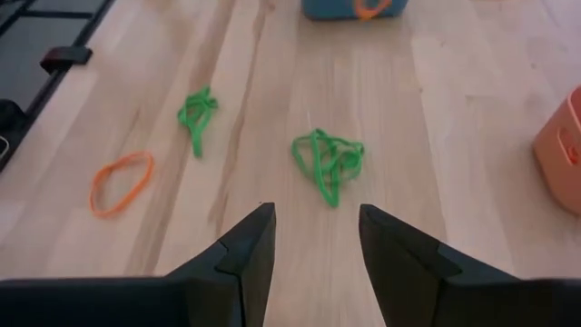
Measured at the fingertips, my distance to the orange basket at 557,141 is 25 centimetres.
